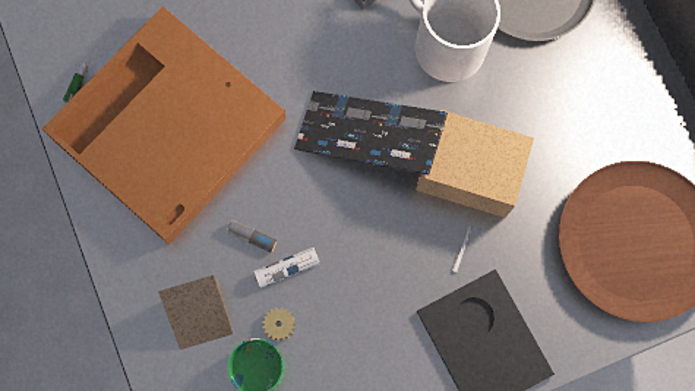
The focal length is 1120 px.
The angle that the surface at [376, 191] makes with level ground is 0 deg.
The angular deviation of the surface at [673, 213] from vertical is 88 deg.
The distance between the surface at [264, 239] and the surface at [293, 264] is 4.0 centimeters.
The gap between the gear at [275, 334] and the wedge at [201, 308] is 3.1 centimeters.
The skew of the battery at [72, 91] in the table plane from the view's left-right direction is 69 deg.
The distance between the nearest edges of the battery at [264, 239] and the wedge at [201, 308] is 4.9 centimeters.
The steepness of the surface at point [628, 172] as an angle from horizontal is 37 deg.
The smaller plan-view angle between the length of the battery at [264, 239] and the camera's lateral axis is 25 deg.
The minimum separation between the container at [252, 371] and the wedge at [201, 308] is 1.6 centimeters.
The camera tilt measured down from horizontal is 78 deg.
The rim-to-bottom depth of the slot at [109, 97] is 2.0 centimeters.
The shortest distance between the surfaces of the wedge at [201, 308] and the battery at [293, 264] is 3.6 centimeters.
